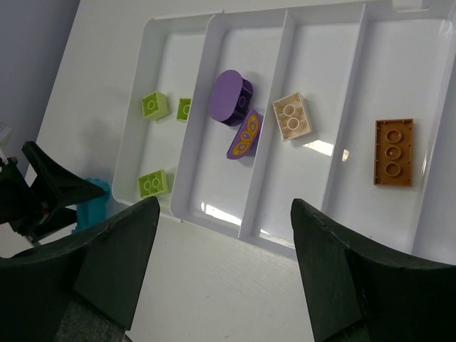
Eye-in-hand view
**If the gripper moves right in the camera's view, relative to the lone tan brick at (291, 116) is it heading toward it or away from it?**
Toward it.

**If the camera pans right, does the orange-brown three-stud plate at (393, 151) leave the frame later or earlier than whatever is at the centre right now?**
Later.

